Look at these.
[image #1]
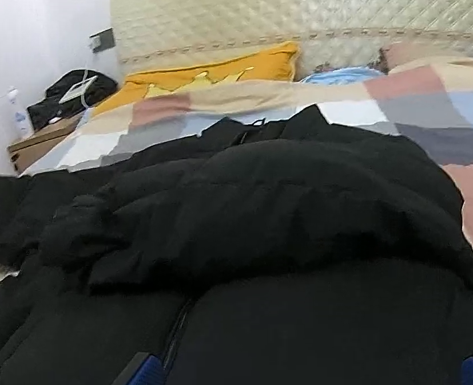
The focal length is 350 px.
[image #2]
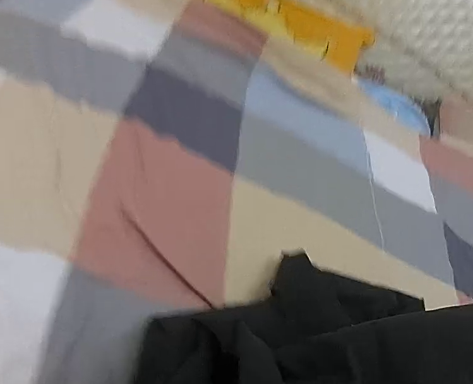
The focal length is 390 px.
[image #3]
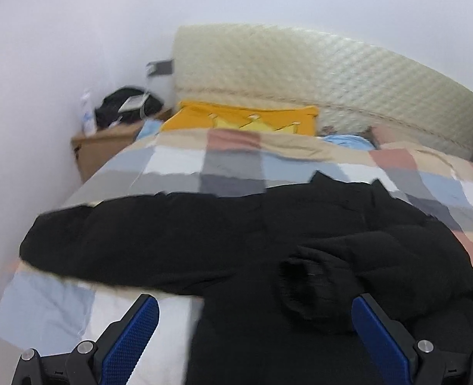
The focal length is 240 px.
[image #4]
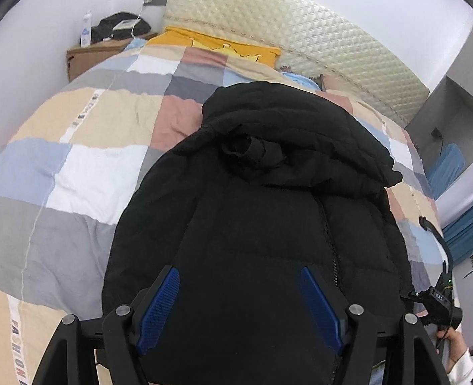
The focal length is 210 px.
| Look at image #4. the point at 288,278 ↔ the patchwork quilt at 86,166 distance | 38 centimetres |
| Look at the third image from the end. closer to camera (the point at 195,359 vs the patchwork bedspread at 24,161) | the point at 195,359 |
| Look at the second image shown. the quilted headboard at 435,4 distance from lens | 91 centimetres |
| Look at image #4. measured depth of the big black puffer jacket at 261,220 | 28 centimetres |
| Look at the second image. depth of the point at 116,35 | 62 centimetres |
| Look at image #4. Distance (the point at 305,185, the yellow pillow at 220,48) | 80 centimetres |
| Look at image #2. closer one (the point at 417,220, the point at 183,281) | the point at 183,281 |
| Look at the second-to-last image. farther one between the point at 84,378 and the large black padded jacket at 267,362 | the large black padded jacket at 267,362 |
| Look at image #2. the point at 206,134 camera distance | 56 centimetres |
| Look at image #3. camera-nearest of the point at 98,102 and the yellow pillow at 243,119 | the yellow pillow at 243,119 |
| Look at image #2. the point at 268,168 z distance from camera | 58 centimetres |
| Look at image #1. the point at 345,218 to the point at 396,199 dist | 5 centimetres |
